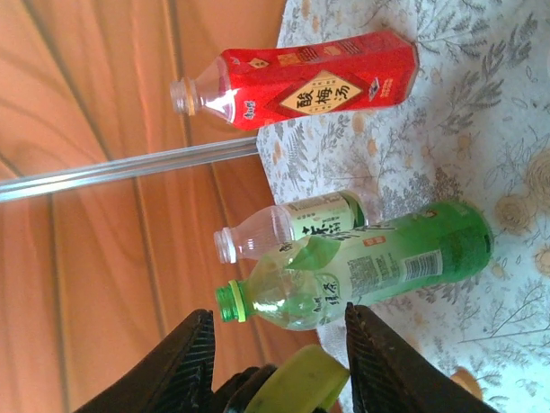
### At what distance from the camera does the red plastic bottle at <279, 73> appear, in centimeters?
28.1 cm

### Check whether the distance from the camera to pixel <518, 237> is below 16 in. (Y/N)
Y

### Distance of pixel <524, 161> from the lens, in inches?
9.4 in

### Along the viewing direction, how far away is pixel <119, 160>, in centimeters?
91.0 cm

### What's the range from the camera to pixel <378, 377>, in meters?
0.068 m

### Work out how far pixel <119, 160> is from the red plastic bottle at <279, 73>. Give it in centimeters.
75.3 cm

